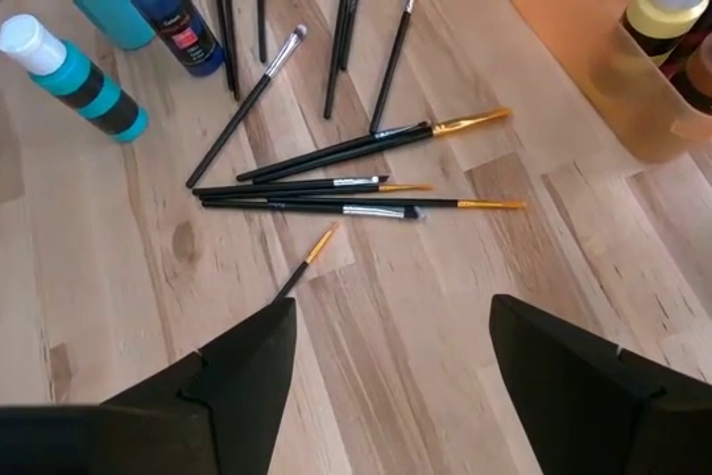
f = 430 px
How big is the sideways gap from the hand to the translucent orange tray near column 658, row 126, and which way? 15.5 centimetres to the right.
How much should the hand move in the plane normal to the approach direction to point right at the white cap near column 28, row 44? 20.1 centimetres to the left; 7.4 centimetres up.
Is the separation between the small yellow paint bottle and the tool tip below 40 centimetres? Yes.
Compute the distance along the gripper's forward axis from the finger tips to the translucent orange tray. 14.8 centimetres.
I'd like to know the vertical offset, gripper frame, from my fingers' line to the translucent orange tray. 3.1 centimetres up.
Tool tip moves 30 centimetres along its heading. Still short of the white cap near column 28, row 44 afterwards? No.
